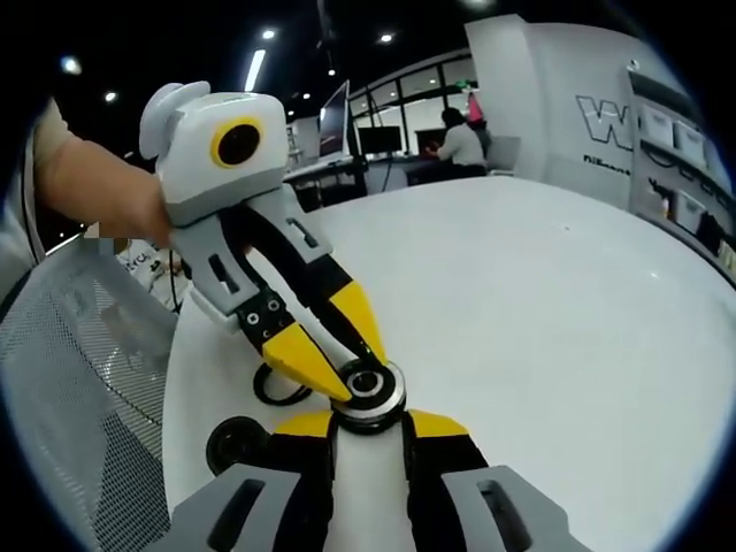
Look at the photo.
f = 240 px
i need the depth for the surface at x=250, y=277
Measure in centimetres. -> Approx. 11.1 cm.
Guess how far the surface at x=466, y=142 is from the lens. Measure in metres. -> Approx. 1.619 m.
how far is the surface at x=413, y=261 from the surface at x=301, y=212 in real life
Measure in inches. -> Approx. 6.3 in.
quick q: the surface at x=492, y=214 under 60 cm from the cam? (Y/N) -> Y.
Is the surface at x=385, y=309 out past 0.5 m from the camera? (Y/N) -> N.
